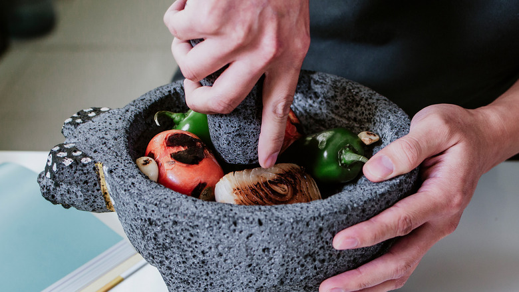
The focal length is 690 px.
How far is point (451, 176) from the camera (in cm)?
51.0
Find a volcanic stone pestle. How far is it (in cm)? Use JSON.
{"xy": [236, 125], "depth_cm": 50.2}
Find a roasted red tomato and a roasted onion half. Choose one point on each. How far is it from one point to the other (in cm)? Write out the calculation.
Roasted red tomato: pixel (184, 163), depth ≈ 50.2 cm
Roasted onion half: pixel (267, 186), depth ≈ 50.3 cm
Offset across the image ≈ 6.3 cm
Depth offset = 50.3 − 50.2 = 0.1 cm
Distance = √(offset across the image² + depth offset²) = √(6.3² + 0.1²) = 6.3 cm
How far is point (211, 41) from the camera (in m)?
0.44
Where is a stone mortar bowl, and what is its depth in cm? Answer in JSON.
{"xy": [222, 226], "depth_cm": 43.9}
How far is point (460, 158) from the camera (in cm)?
51.8
